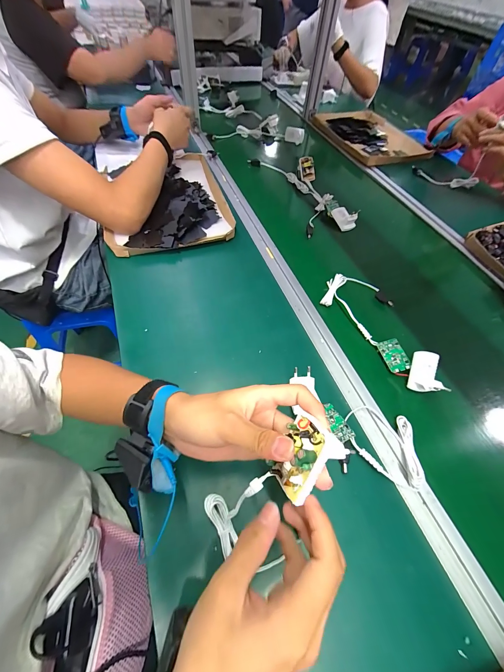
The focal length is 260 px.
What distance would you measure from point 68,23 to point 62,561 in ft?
7.116

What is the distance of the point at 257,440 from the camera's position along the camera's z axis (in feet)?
0.655

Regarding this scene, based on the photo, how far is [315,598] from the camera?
0.488 ft

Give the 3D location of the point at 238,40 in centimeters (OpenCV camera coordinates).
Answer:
(-6.3, -137.6, 123.0)

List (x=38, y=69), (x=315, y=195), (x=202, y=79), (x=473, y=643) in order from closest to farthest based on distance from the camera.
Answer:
(x=473, y=643)
(x=315, y=195)
(x=38, y=69)
(x=202, y=79)

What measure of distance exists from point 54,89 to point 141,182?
1.011 metres

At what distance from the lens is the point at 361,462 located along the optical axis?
33.6 centimetres

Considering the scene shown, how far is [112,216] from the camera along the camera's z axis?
1.701ft

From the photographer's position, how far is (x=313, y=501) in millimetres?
187

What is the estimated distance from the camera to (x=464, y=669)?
249 mm

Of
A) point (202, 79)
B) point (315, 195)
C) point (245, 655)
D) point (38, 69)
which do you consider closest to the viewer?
point (245, 655)

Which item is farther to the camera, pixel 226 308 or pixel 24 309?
pixel 24 309

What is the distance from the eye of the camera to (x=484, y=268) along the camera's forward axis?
58.6 cm

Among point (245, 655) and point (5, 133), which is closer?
point (245, 655)

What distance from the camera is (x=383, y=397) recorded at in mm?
456

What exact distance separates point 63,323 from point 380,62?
1785 mm

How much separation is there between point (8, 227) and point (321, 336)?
678 mm

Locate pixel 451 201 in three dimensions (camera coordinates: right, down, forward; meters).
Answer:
(0.630, -0.424, 0.836)

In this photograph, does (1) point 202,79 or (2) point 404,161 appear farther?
(1) point 202,79

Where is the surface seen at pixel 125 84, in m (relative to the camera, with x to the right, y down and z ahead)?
(-0.511, -1.015, 1.070)

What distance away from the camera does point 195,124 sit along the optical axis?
896mm

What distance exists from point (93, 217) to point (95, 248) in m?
0.243

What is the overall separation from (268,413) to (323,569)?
0.107m
